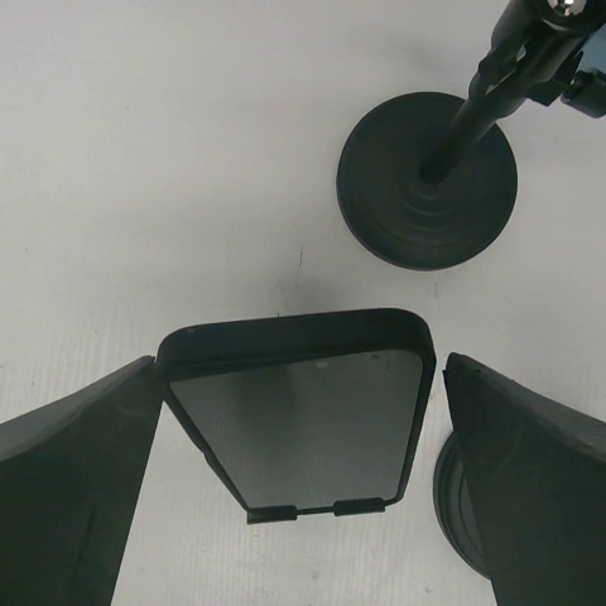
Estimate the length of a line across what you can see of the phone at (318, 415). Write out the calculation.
Actual size ≈ 7.5 cm
Endpoints: (185, 428), (425, 405)
Size in pixels = √((425 - 185)² + (428 - 405)²) = 241 px
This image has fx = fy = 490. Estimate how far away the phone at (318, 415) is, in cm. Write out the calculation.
Distance from the camera = focal length × actual size / size in pixels = 490 × 7.5 / 241 = 15.2 cm
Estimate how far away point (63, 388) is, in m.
0.309
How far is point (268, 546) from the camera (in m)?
0.301
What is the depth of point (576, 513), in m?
0.078
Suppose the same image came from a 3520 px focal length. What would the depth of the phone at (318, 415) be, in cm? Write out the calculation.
Distance from the camera = focal length × actual size / size in pixels = 3520 × 7.5 / 241 = 109.5 cm
